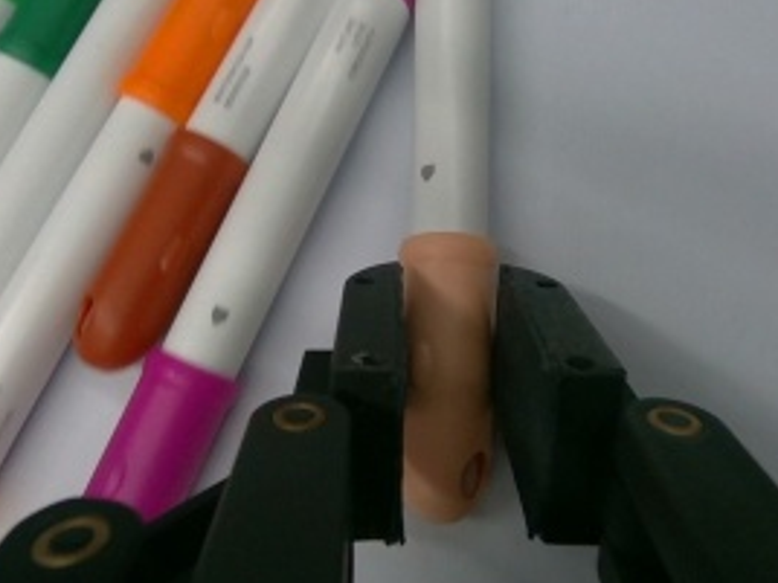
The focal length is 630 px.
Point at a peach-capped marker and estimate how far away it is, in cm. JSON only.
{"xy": [448, 256], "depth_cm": 9.1}
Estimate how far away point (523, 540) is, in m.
0.11
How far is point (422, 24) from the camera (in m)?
0.12
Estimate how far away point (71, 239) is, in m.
0.12
